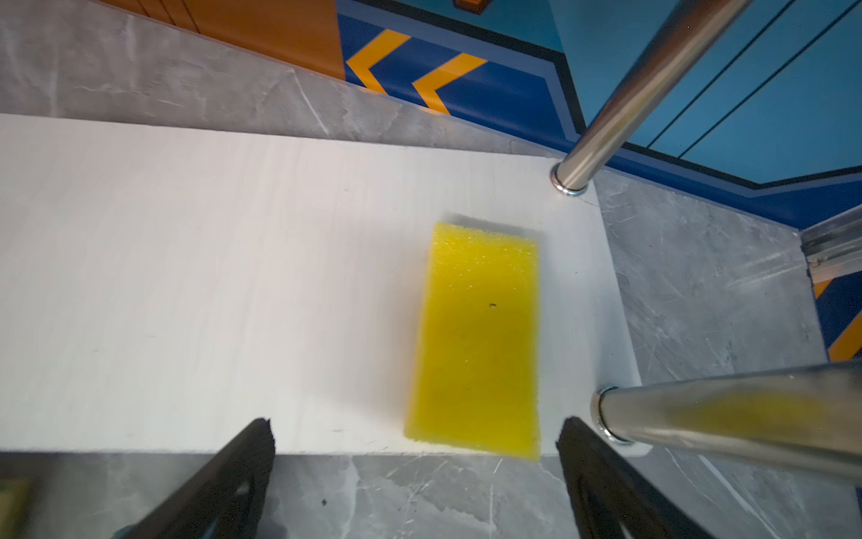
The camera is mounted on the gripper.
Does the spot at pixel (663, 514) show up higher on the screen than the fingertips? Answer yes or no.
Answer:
no
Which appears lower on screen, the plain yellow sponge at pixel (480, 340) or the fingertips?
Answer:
the fingertips
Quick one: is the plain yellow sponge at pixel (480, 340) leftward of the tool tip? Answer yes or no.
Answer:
no
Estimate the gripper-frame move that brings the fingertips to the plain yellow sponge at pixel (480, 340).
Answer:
right: 1.3 in, down: 0.9 in, forward: 2.6 in
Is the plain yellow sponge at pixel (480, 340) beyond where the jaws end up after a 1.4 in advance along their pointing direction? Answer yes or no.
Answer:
yes
